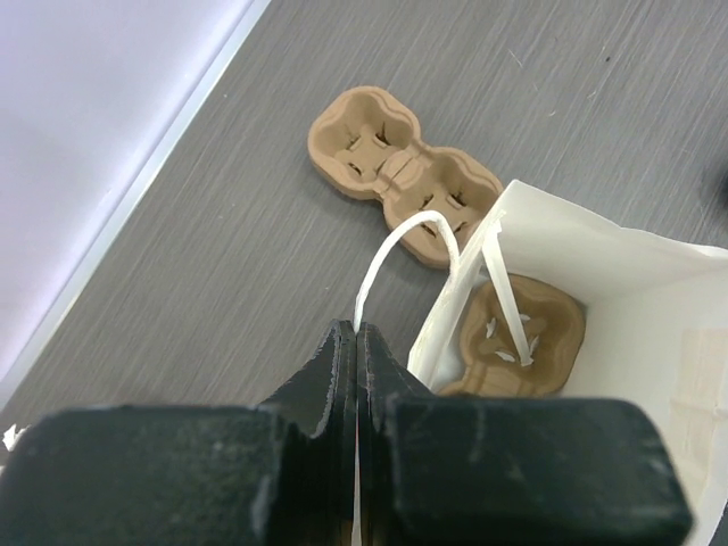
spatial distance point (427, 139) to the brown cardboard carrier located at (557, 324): 255 mm
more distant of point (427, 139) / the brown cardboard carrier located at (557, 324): point (427, 139)
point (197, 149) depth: 555 mm
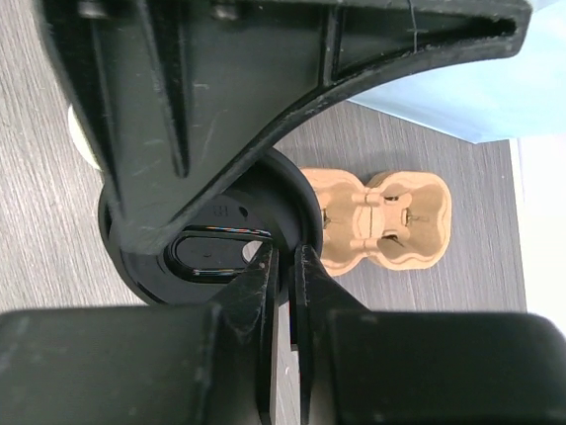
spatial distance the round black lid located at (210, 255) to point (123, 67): 74 mm
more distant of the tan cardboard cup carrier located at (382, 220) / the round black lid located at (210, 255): the tan cardboard cup carrier
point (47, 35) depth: 82 mm
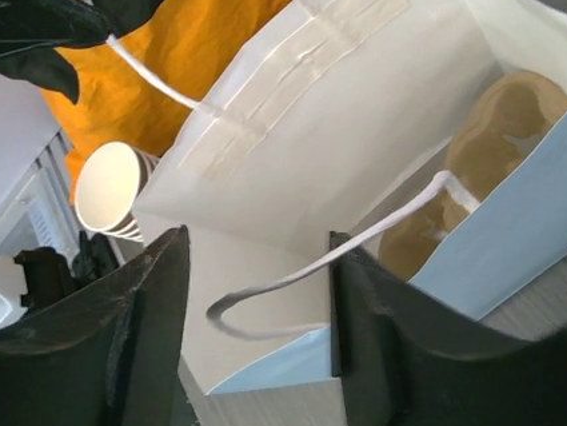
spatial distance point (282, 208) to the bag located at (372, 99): 99 mm
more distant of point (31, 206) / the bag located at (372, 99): point (31, 206)
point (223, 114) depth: 283 mm
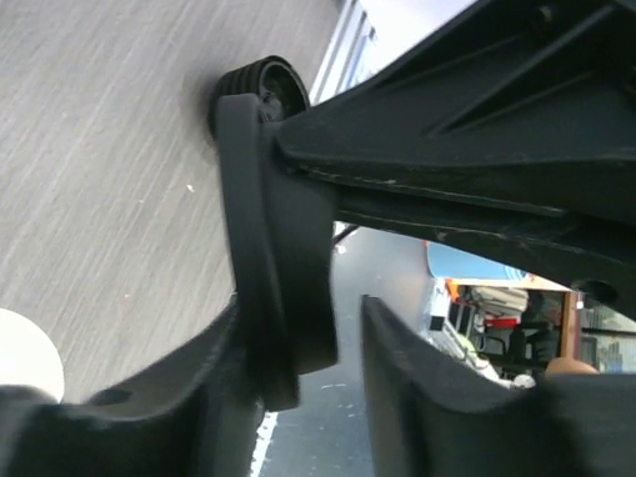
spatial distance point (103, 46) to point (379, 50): 490 mm
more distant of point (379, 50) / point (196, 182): point (379, 50)
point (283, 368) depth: 111 mm
